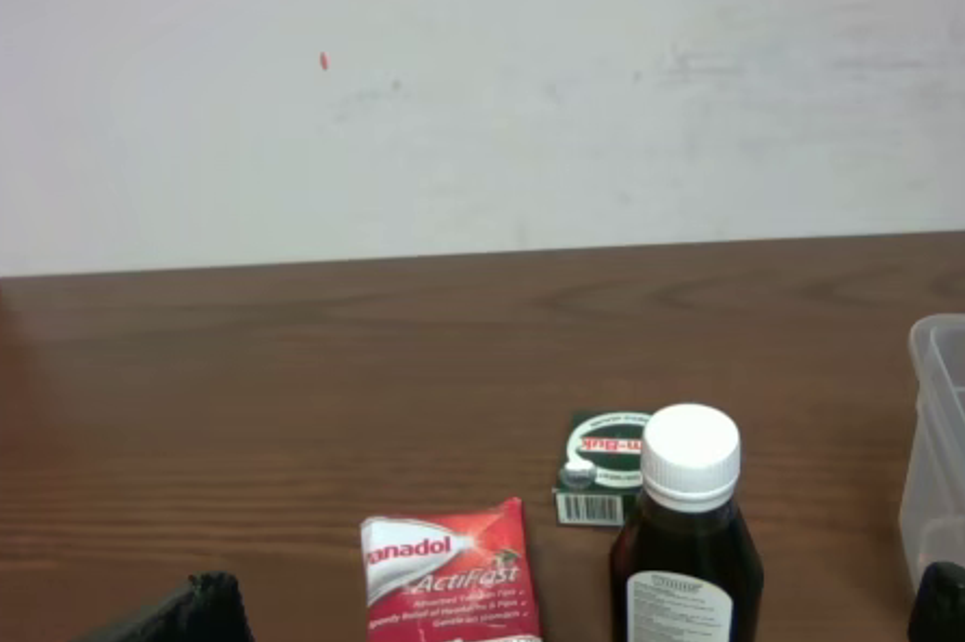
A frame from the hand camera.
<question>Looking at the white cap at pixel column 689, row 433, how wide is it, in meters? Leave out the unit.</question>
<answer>0.029</answer>
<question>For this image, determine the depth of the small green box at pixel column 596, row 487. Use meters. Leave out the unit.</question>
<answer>0.325</answer>
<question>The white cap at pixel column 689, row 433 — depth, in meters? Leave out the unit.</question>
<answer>0.214</answer>
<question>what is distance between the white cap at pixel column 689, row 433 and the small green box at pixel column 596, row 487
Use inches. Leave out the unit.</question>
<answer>4.7</answer>
